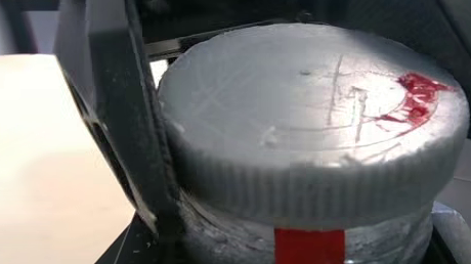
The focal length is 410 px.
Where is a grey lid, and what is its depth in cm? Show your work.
Position in the image: (303, 126)
Opposite edges: (166, 126), (467, 126)
Size in the image = 467 - 166 = 301 px
Real size ≈ 4.3 cm
Distance = focal length × real size / size in the image = 410 × 4.3 / 301 = 5.9 cm
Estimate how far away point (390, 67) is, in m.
0.066
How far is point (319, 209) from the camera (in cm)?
5.2
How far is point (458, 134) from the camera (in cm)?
5.6
